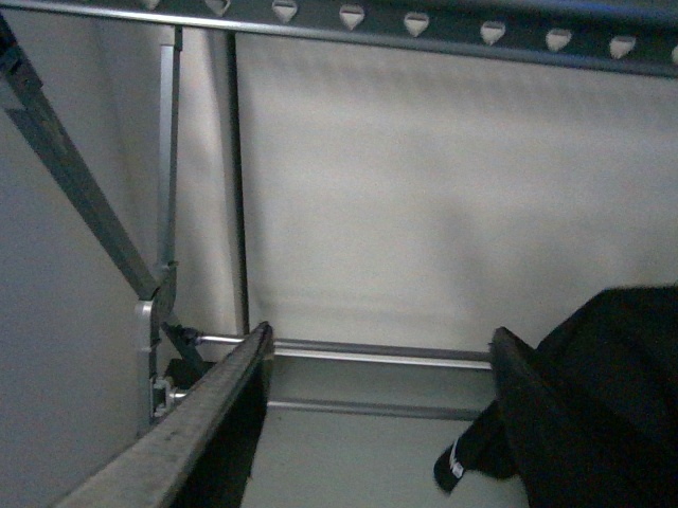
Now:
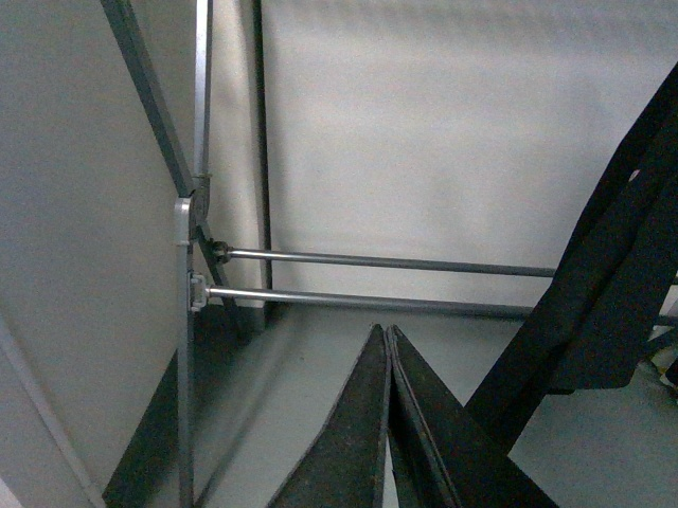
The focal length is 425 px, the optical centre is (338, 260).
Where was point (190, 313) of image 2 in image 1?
[152, 418]
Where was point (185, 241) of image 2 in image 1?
[147, 348]
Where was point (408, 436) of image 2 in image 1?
on the gripper
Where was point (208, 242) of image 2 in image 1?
[175, 329]
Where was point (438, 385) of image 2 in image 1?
on the gripper
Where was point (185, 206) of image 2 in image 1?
[147, 308]
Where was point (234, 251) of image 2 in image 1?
[205, 336]
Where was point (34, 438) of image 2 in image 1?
out of view
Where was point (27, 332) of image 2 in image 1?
out of view
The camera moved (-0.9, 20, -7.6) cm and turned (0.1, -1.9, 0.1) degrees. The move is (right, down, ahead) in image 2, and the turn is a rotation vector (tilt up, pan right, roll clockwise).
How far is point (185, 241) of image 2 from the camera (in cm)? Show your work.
Same point in image 1: (147, 348)
Lens distortion: small
Corrected for the turn = (147, 348) rotated by (-0.1, 1.9, -0.1) degrees = (164, 348)
Disparity in y = 348 − 241 = 107 px
Pixels from centre = 348 − 260 = 88 px
Depth = (focal length × move down − pixels from centre × move ahead) ÷ disparity = (425 × 20 − 88 × (-7.6)) ÷ 107 = (8500 − (-668.8)) ÷ 107 = 9168.8 ÷ 107 = 85.7 cm
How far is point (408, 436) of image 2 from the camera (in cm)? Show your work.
Same point in image 1: it moves with the camera, so can't triangulate
Estimated depth ≈ 7.7 cm
